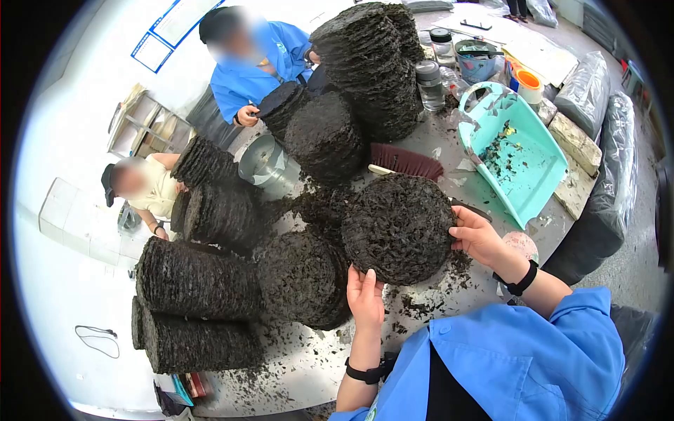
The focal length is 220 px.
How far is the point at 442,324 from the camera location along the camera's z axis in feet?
1.016

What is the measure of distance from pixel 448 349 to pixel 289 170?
0.768 m

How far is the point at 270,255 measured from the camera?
19.30 inches

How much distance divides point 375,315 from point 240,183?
2.493 feet

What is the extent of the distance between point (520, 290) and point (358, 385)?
34.5 centimetres

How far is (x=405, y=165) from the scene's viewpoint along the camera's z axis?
532mm

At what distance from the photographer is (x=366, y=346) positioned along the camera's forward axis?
337mm

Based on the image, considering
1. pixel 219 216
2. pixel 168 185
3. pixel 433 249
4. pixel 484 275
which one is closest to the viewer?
pixel 433 249

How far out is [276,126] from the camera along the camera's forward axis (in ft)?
2.374

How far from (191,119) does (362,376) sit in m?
3.269

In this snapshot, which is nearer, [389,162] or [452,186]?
[452,186]

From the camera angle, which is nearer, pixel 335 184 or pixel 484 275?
pixel 484 275

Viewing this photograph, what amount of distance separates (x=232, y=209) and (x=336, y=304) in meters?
0.486

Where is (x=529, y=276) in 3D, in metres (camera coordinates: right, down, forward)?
(0.318, 0.101, 0.261)

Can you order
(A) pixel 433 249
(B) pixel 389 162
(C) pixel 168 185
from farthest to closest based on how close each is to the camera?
1. (C) pixel 168 185
2. (B) pixel 389 162
3. (A) pixel 433 249

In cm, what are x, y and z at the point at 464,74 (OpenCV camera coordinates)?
(41.0, -49.1, 53.4)

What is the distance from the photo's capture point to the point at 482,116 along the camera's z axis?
1.226 feet

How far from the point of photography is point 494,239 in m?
0.287

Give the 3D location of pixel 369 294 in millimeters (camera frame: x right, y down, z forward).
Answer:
(42, 128, 345)

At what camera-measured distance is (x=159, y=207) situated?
3.076ft

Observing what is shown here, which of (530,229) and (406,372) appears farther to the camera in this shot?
(530,229)

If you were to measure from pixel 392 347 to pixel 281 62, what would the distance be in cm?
113.3

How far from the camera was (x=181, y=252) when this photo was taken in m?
0.438
